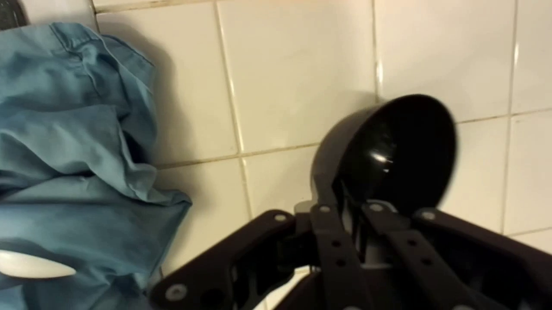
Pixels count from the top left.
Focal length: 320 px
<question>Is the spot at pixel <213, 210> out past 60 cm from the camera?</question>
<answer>No.</answer>
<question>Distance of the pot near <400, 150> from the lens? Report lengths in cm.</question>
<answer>23.0 cm.</answer>
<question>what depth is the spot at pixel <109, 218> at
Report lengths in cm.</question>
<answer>19.4 cm.</answer>
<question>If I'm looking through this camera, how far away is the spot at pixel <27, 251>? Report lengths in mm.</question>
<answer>182 mm.</answer>
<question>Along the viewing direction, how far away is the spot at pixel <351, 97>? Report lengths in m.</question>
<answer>0.246 m.</answer>
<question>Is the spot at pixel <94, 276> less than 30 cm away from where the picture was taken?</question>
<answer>Yes.</answer>
